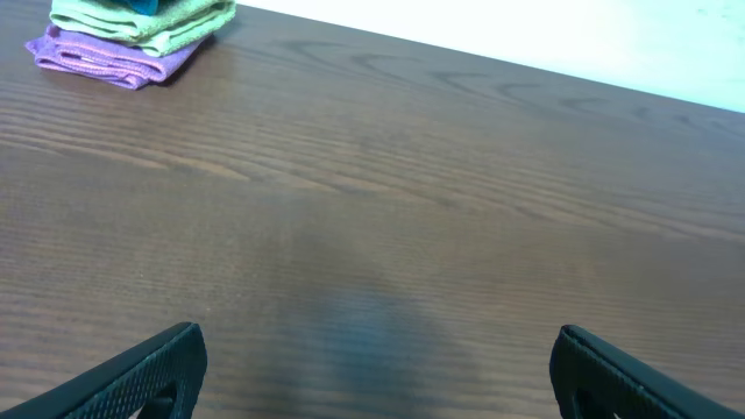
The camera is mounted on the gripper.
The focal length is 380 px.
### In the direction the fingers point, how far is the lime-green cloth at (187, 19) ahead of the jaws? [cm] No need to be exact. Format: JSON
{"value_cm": 36}

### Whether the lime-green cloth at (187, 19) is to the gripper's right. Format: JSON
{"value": false}

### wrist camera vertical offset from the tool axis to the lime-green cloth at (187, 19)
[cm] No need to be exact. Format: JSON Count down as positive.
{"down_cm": -8}

